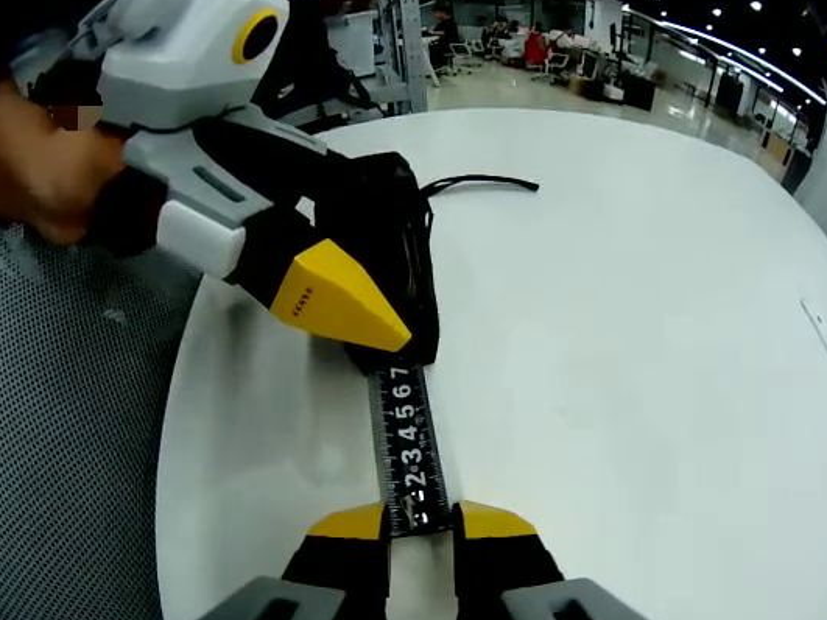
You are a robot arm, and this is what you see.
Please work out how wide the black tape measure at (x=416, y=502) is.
23 mm.
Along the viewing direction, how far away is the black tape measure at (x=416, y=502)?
114 mm.
